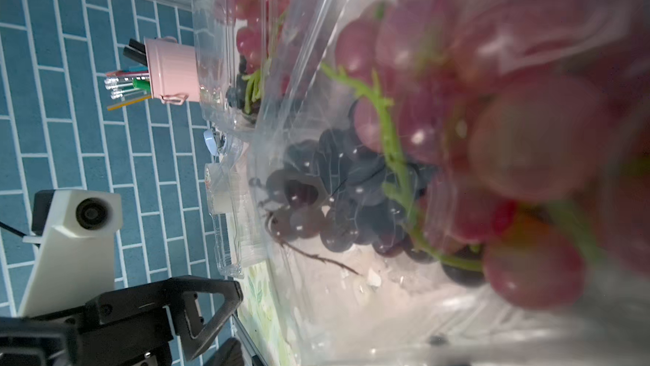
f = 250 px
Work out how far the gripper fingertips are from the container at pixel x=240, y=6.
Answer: approx. 209 millimetres
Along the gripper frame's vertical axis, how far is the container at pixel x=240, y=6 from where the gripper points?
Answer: up 125 millimetres
